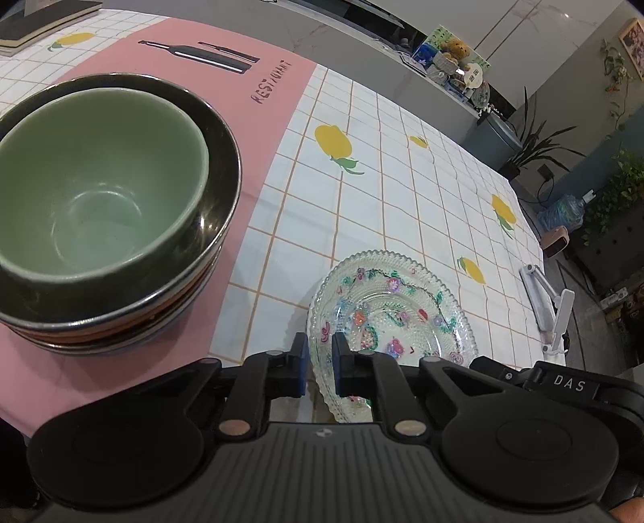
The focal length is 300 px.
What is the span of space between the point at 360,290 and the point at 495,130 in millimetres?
1446

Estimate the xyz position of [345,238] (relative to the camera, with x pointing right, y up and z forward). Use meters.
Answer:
(0.019, 0.026, 0.250)

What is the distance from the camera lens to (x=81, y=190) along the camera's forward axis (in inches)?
4.19

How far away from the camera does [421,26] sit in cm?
114.7

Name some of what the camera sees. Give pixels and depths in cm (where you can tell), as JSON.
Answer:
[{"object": "dark bowl", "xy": [217, 168], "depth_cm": 10.4}, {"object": "clear glass plate", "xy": [393, 309]}, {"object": "pink placemat", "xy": [257, 133], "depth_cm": 26.6}, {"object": "green bowl", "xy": [96, 181], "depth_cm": 11.0}]

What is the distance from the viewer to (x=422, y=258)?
0.938 ft

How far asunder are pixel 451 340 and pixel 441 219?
176 mm

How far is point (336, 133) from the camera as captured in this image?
1.074 feet

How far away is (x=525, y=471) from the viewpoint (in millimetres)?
38

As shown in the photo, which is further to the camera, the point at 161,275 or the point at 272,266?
the point at 272,266

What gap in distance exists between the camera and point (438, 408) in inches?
3.01

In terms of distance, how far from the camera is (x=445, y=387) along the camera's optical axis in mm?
76

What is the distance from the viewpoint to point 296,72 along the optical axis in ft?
1.230

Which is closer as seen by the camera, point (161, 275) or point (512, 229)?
point (161, 275)

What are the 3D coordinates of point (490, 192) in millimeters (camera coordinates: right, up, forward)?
(314, 144, 489)

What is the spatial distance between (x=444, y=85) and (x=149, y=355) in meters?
1.710

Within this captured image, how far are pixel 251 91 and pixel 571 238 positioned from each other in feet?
8.784

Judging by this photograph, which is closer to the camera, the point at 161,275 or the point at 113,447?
the point at 113,447
